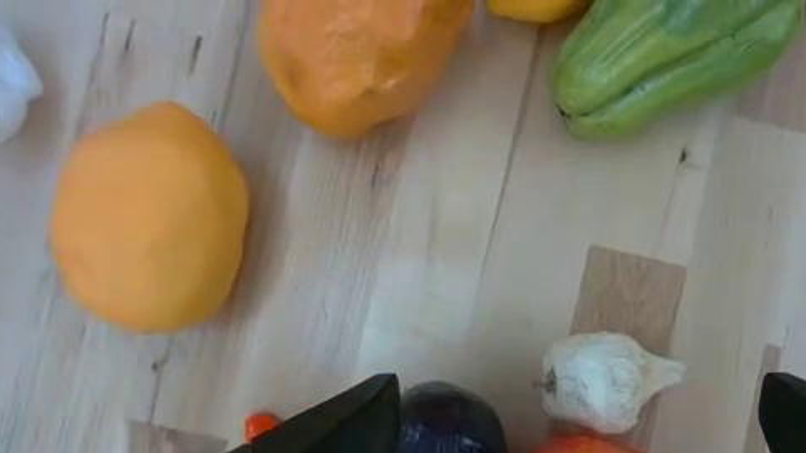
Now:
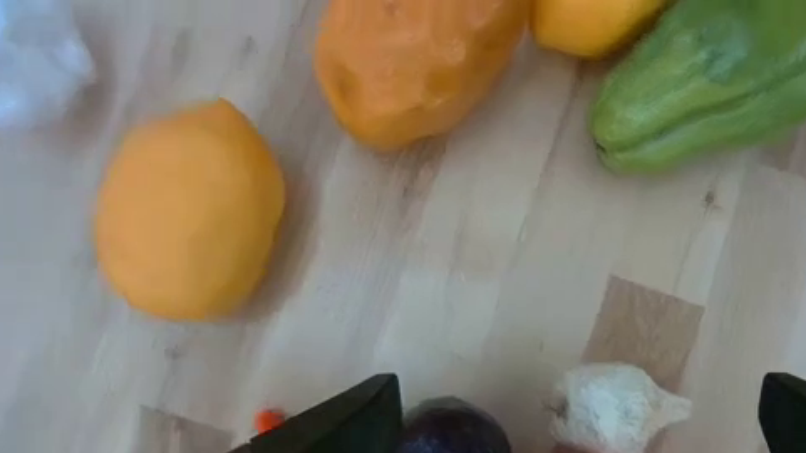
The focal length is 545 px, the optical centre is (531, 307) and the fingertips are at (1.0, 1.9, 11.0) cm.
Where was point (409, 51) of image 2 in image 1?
[354, 31]
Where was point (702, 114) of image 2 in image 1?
[666, 69]
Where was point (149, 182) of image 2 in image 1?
[103, 191]
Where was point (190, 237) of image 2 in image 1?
[152, 246]
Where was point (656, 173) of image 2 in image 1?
[625, 135]
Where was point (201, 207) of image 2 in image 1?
[160, 213]
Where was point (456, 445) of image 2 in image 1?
[444, 429]
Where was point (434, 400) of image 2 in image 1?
[419, 386]
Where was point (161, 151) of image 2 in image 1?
[114, 160]
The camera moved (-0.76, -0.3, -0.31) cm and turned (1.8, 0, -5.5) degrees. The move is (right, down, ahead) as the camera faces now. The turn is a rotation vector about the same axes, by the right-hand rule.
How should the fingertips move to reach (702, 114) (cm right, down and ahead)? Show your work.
In image 1: (666, 69)
Lens distortion: small
With the camera's turn undone = (666, 69) rotated by (-1.8, 0, 5.5) degrees = (685, 103)
Disparity in x = 685 − 702 = -17 px
Pixels from centre = 685 − 531 = 154 px
Depth = (focal length × move right − pixels from centre × move ahead) ÷ disparity = (545 × (-0.76) − 154 × (-0.31)) ÷ (-17) = (-414.2 − (-47.74)) ÷ (-17) = -366.46 ÷ (-17) = 21.6 cm
Right of the camera = (x − centre x) × depth ÷ focal length = (702 − 531) × 21.6 ÷ 545 = 6.8 cm
Down from the camera = (y − centre y) × depth ÷ focal length = (114 − 307) × 21.6 ÷ 545 = -7.6 cm
From the fingertips = (right, down, depth) − fingertips = (6.8, -7.6, 21.6) − (1.0, 1.9, 11.0) = (5.8, -9.5, 10.6) cm
Would the fingertips close on that exact spot? no
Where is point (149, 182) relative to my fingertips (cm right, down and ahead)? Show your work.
In image 1: (103, 191)
Lens distortion: small
With the camera's turn undone = (103, 191) rotated by (-1.8, 0, 5.5) degrees = (118, 169)
Disparity in x = 118 − 149 = -31 px
Pixels from centre = 118 − 531 = -413 px
Depth = (focal length × move right − pixels from centre × move ahead) ÷ disparity = (545 × (-0.76) − (-413) × (-0.31)) ÷ (-31) = (-414.2 − 128.03) ÷ (-31) = -542.23 ÷ (-31) = 17.5 cm
Right of the camera ≈ -12.4 cm
Down from the camera ≈ -4.1 cm
From the fingertips = (right, down, depth) − fingertips = (-12.4, -4.1, 17.5) − (1.0, 1.9, 11.0) = (-13.4, -6.0, 6.5) cm
Would the fingertips close on that exact spot? no
